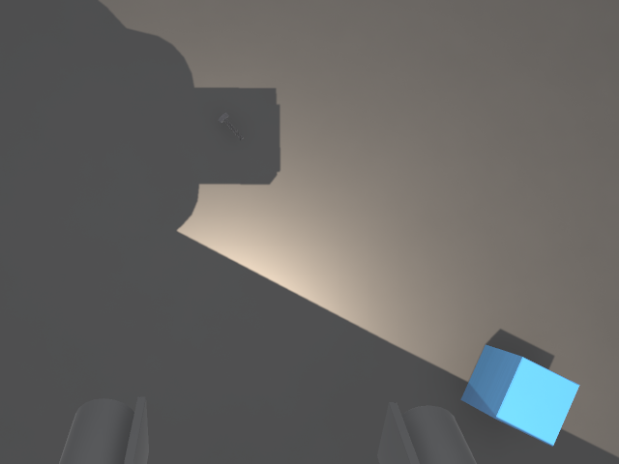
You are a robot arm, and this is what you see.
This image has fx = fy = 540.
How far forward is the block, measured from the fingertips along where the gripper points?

16.4 cm

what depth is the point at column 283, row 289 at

35.6 cm

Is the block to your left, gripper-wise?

no

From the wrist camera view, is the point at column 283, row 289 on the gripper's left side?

no

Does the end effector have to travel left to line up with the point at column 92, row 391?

yes

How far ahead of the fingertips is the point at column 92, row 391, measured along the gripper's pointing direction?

17.8 cm

